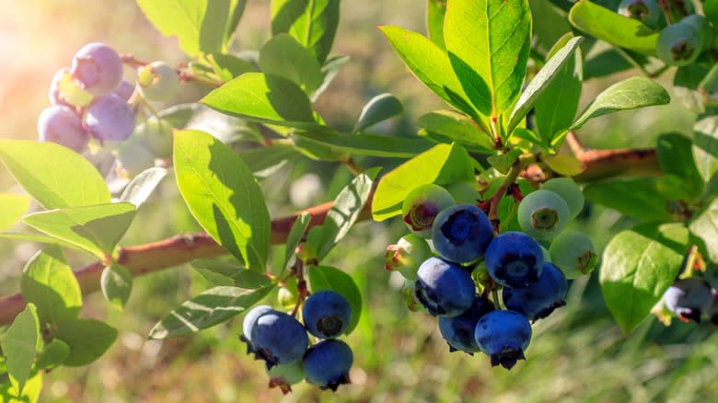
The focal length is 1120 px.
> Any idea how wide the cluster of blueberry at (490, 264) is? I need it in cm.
Approx. 4.7 cm.
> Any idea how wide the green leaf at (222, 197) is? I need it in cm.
Approx. 1.8 cm.
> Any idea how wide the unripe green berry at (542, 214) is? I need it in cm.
Approx. 1.2 cm.
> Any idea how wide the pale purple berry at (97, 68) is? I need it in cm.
Approx. 1.4 cm.
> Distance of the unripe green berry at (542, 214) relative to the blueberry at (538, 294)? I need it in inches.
Approx. 0.7 in.
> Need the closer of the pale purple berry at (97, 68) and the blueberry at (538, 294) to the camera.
The blueberry.
